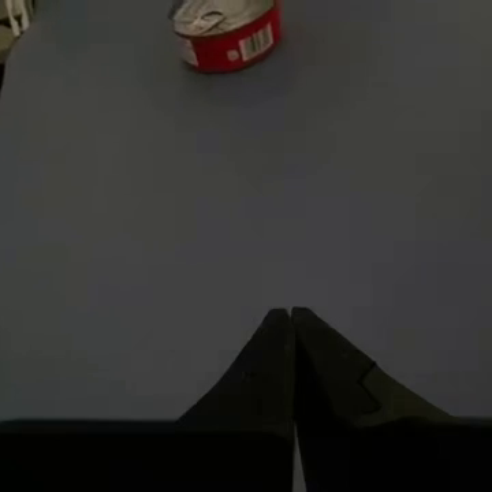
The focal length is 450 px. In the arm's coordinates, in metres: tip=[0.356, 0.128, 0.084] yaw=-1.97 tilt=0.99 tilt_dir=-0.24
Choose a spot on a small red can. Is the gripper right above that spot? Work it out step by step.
Small red can: pixel (227, 29)
Going straight down, the gripper lands at: (326, 426)
Offset right in the picture ≈ -0.039 m
Offset up in the picture ≈ 0.262 m
Picture right, in the arm's axes = (cos(yaw), sin(yaw)) = (cos(-1.97), sin(-1.97)) = (-0.389, -0.921)
Picture up, in the arm's axes = (-sin(yaw), cos(yaw)) = (0.921, -0.389)
Move = offset right · picture right + offset up · picture up = -0.039 · (-0.389, -0.921) + 0.262 · (0.921, -0.389) = (0.256, -0.066) m
New position = tip + move = (0.356, 0.128) + (0.256, -0.066) = (0.612, 0.062) m
Distance to move = √(0.256² + (-0.066)²) = 0.264 m
Lined up (within 0.02 m)? 0.264 ≥ 0.02, so no
